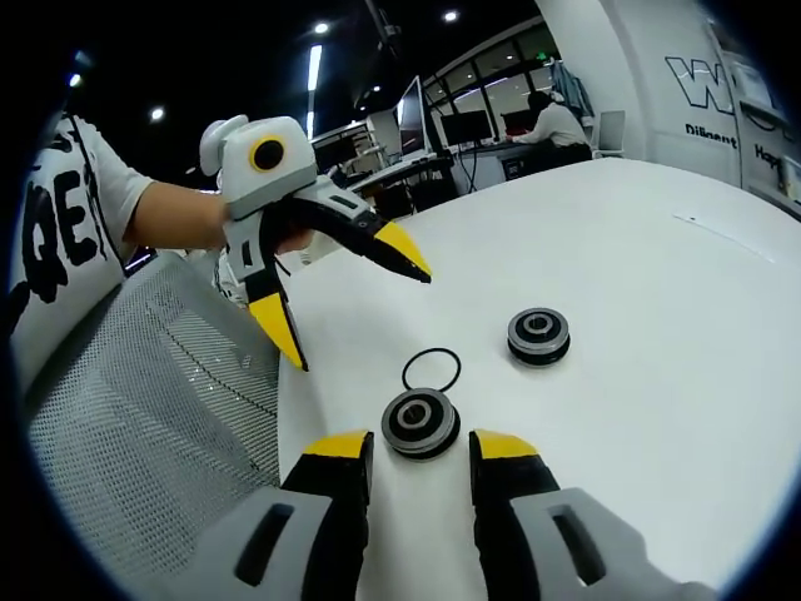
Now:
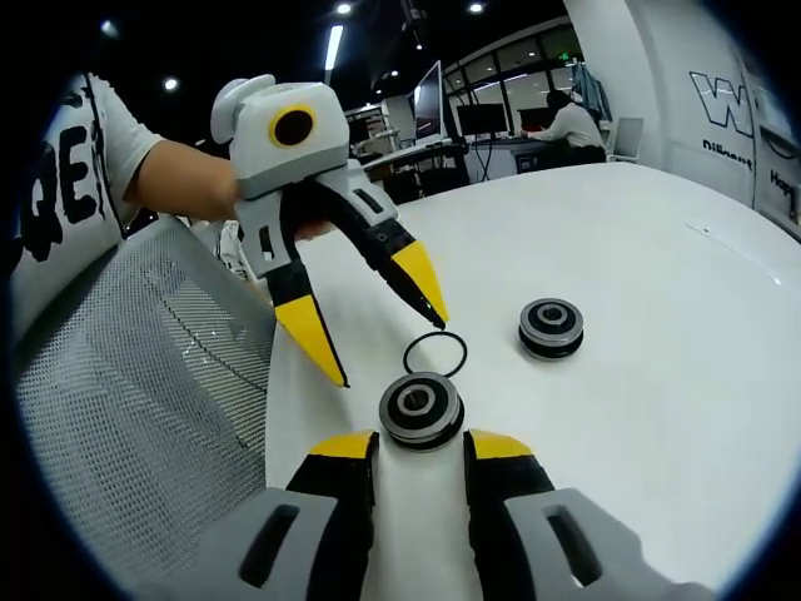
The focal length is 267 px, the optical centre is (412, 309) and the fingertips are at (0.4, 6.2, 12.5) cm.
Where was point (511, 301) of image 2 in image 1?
[500, 312]
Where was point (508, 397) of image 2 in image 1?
[501, 405]
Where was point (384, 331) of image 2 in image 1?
[382, 349]
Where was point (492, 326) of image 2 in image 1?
[482, 338]
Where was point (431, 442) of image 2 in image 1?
[430, 452]
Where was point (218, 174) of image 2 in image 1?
[211, 210]
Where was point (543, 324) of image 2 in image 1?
[530, 334]
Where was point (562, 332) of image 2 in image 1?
[549, 340]
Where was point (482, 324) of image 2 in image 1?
[473, 337]
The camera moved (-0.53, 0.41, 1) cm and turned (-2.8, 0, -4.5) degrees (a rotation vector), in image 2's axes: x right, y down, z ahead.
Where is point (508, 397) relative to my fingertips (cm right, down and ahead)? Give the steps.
In image 1: (501, 405)
Lens distortion: small
Corrected for the turn = (501, 405) rotated by (2.8, 0, 4.5) degrees = (492, 397)
Shift in x = 492 − 508 = -16 px
Pixels from centre = 492 − 412 = 80 px
Depth = (focal length × move right − pixels from centre × move ahead) ÷ shift = (267 × (-0.53) − 80 × 1) ÷ (-16) = (-141.51 − 80) ÷ (-16) = -221.51 ÷ (-16) = 13.8 cm
Right of the camera ≈ 5.5 cm
Down from the camera ≈ 5.0 cm
From the fingertips = (right, down, depth) − fingertips = (5.5, 5.0, 13.8) − (0.4, 6.2, 12.5) = (5.1, -1.2, 1.3) cm
Between the fingers? no
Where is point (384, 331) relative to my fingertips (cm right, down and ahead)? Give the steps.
In image 1: (382, 349)
Lens distortion: small
Corrected for the turn = (382, 349) rotated by (2.8, 0, 4.5) degrees = (380, 333)
Shift in x = 380 − 384 = -4 px, too small to triangulate
Depth ≈ 20.8 cm
Right of the camera = (x − centre x) × depth ÷ focal length = (384 − 412) × 20.8 ÷ 267 = -2.2 cm
Down from the camera = (y − centre y) × depth ÷ focal length = (331 − 309) × 20.8 ÷ 267 = 1.7 cm
From the fingertips = (right, down, depth) − fingertips = (-2.2, 1.7, 20.8) − (0.4, 6.2, 12.5) = (-2.6, -4.5, 8.3) cm
Between the fingers? no
